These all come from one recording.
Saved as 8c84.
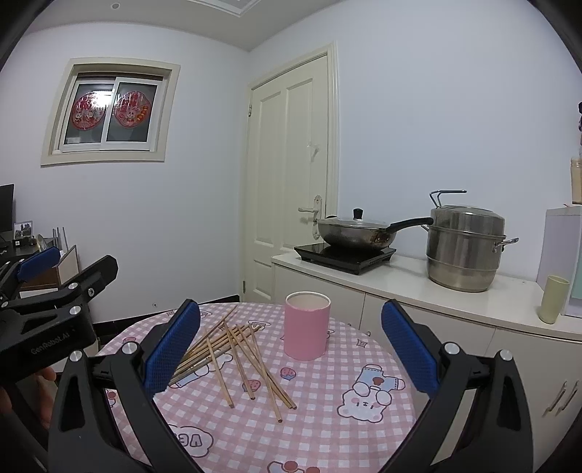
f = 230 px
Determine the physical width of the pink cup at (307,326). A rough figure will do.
8 cm
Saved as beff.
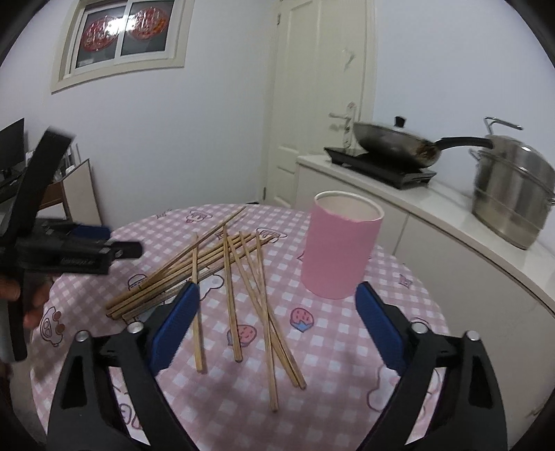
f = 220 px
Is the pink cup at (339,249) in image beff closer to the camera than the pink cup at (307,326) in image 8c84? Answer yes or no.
yes
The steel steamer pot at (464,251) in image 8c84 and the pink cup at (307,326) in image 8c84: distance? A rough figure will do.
48 cm
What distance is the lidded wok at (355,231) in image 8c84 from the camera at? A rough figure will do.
72 cm
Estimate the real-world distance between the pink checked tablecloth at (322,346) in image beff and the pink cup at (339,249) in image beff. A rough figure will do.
10 cm
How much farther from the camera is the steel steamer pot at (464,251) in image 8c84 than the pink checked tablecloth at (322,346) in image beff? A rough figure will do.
30 cm
